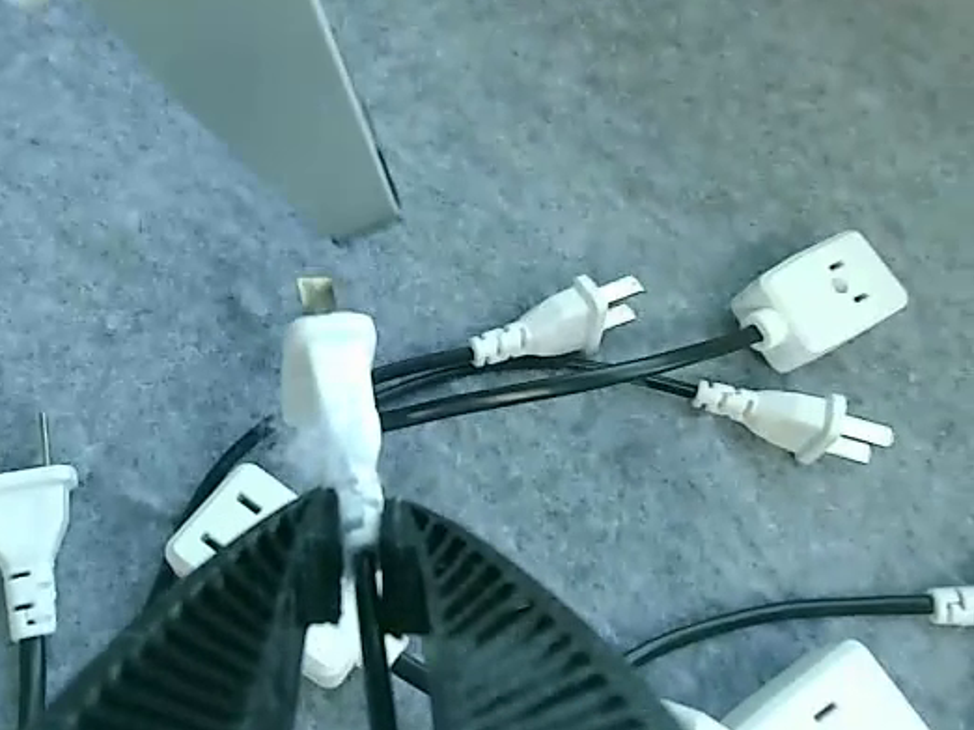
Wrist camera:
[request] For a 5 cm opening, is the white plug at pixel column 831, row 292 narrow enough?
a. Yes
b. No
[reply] a
